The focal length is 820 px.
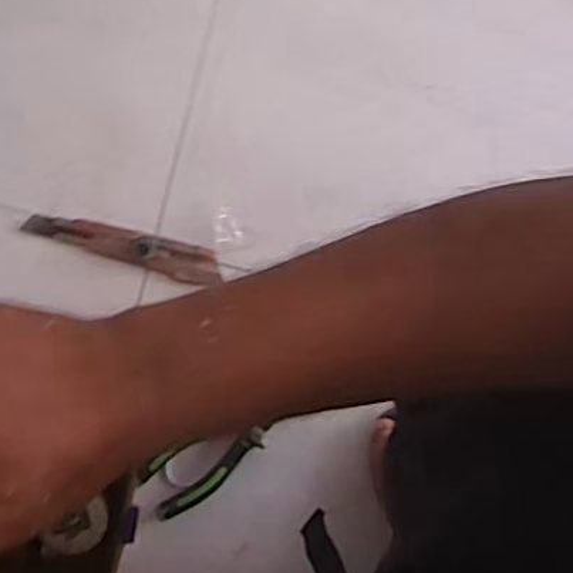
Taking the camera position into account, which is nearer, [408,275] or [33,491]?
[33,491]

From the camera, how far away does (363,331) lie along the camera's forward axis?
0.973ft

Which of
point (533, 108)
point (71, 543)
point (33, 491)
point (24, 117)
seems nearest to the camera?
point (33, 491)

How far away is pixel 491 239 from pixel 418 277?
2.7 centimetres

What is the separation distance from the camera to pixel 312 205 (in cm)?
75.0

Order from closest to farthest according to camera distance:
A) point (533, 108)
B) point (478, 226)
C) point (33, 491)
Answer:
point (33, 491) → point (478, 226) → point (533, 108)

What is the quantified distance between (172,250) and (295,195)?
0.410ft

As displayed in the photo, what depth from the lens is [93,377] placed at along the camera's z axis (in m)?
0.269

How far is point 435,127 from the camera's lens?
775 millimetres

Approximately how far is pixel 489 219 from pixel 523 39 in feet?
1.806

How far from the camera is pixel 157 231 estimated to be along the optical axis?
70.7 centimetres

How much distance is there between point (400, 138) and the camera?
0.771m

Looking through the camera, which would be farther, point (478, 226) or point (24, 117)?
point (24, 117)

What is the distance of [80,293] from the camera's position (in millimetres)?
673

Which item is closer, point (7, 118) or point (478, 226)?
point (478, 226)

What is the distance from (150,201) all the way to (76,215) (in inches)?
2.59

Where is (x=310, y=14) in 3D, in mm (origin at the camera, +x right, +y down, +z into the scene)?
(20, -247, 760)

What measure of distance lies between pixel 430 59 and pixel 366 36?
6.2cm

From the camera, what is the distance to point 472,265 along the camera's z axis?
28.9cm

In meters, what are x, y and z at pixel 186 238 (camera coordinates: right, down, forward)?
(-0.087, -0.042, 0.708)

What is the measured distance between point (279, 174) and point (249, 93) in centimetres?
7.8

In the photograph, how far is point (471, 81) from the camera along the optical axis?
0.776 m

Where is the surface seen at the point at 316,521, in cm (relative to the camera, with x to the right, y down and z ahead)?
(2.1, 17.5, 61.5)
